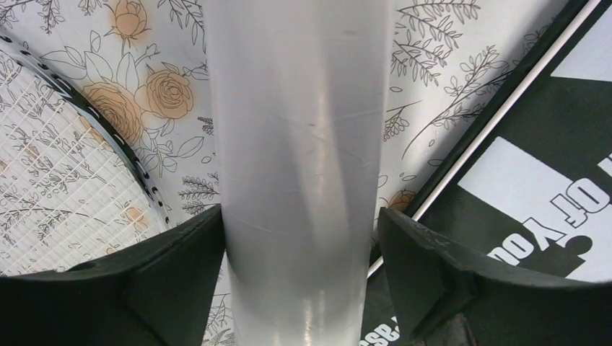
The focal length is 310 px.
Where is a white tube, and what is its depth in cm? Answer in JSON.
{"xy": [300, 53], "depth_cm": 9.5}
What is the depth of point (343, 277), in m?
0.128
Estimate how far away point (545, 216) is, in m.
0.145
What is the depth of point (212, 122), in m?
0.169
